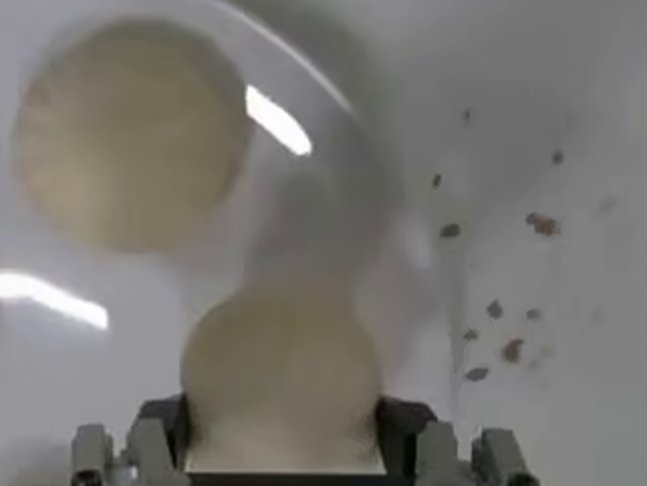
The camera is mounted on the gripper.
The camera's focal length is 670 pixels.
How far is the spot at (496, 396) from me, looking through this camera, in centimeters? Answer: Roughly 31 centimeters.
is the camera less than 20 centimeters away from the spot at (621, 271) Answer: No.
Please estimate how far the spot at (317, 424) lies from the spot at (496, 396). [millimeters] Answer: Around 123 millimeters.
